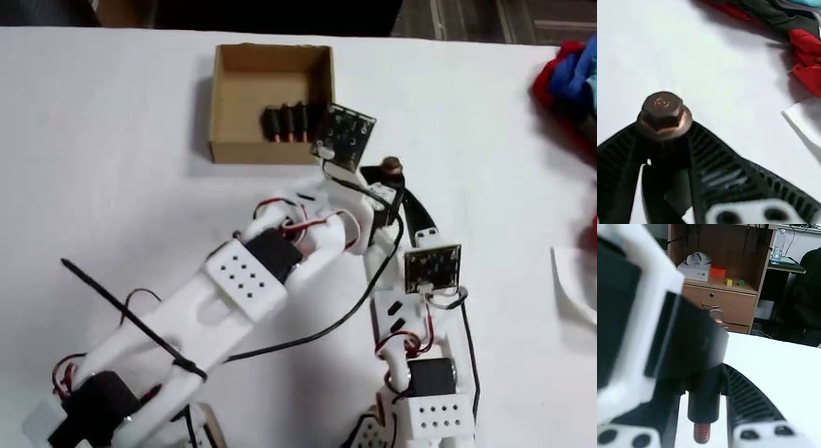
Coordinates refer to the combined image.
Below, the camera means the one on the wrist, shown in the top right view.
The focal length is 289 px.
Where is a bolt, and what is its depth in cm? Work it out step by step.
Location: (663, 111)
Endpoints: (657, 141), (675, 94)
Span in the image = sqrt((675 - 657)^2 + (141 - 94)^2) = 50 px
Physical span ≈ 2.0 cm
Distance = focal length * physical span / span in the image = 289 * 2.0 / 50 = 11.6 cm
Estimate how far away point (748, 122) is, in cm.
30.7
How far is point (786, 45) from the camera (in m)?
0.40
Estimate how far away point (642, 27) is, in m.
0.34
